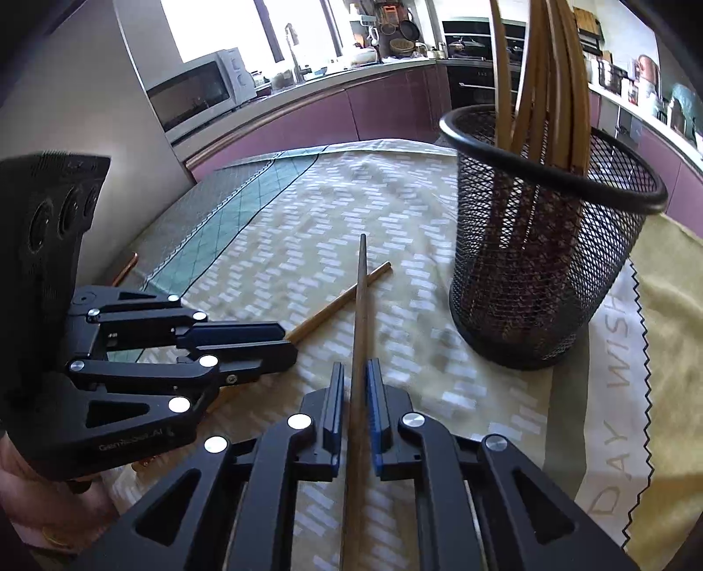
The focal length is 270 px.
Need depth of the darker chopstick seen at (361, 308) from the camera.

14.6 cm

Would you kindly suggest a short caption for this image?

Robotic grippers handling chopsticks in a kitchen

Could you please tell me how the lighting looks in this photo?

The scene is well lit, with very bright light coming through the window at the back.

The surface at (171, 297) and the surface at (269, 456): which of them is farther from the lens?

the surface at (171, 297)

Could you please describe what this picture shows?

Two black grippers hold wooden chopsticks over a cloth-covered table, beside a black mesh holder containing more chopsticks, with a kitchen in the background.

